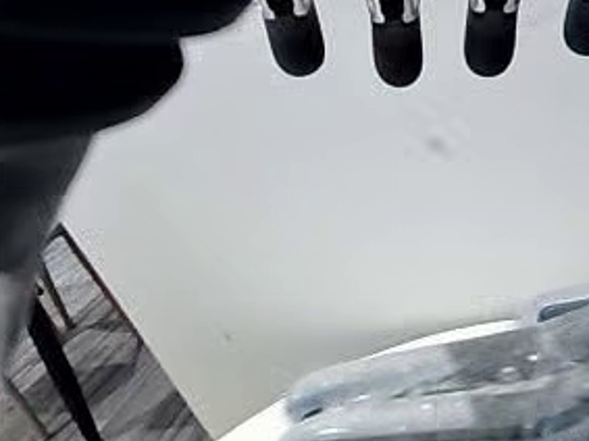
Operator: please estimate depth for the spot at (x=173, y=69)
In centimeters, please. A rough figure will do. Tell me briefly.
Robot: The spot at (x=173, y=69) appears at a camera distance of 7 centimeters.
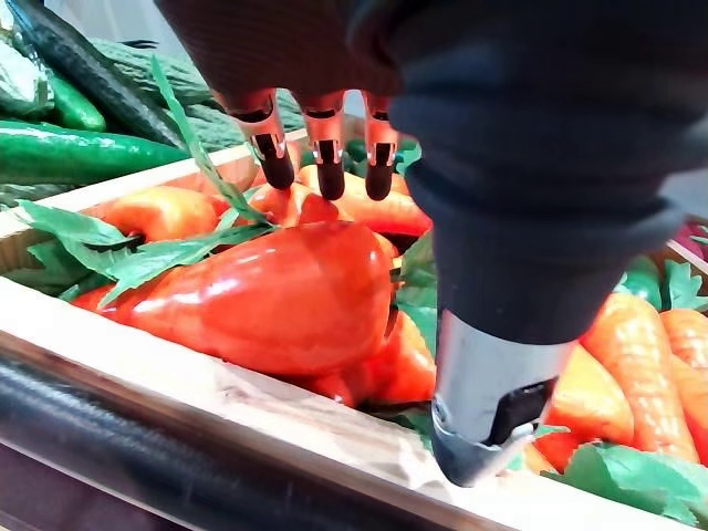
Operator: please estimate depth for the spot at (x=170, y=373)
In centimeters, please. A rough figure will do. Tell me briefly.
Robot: The spot at (x=170, y=373) appears at a camera distance of 9 centimeters.
